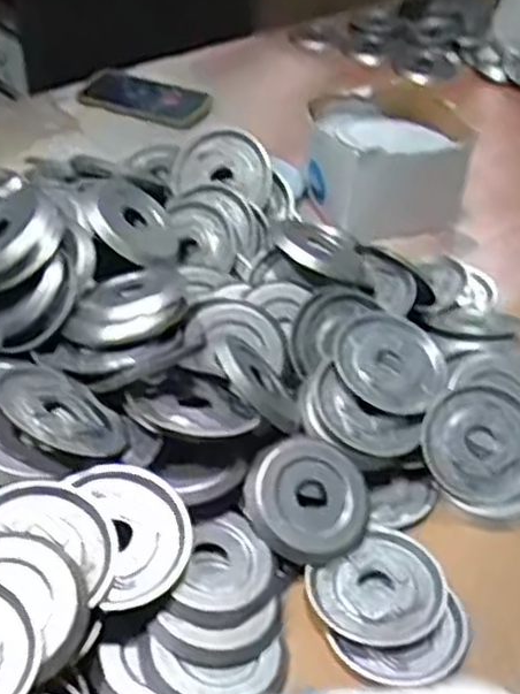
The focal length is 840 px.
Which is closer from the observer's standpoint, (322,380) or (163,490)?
(163,490)

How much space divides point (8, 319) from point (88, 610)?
0.806ft

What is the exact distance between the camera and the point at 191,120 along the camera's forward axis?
1.17 metres

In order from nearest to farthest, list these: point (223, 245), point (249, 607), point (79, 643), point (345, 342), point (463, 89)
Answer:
point (79, 643), point (249, 607), point (345, 342), point (223, 245), point (463, 89)

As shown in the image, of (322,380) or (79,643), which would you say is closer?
(79,643)

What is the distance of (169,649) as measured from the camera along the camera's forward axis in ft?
1.51

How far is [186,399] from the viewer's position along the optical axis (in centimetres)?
54.9

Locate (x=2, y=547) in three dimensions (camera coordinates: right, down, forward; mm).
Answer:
(-138, 108, 452)

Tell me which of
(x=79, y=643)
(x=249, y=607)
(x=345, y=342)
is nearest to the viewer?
(x=79, y=643)

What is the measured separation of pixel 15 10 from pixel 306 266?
1.74 meters

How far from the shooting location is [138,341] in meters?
0.59

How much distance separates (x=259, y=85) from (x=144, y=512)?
1.12 metres

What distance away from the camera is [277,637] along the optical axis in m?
0.48

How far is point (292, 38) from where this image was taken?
151.3cm

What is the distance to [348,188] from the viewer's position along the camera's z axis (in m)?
0.90

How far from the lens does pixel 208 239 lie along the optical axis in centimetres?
71.3

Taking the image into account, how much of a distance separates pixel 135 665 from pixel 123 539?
0.232ft

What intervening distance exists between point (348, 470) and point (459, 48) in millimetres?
1070

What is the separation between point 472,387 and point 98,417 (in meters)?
0.27

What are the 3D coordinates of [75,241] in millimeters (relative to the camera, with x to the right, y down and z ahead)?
(-138, -78, 642)

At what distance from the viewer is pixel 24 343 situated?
607mm

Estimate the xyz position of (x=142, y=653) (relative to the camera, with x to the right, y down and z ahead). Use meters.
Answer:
(-0.066, 0.171, 0.463)
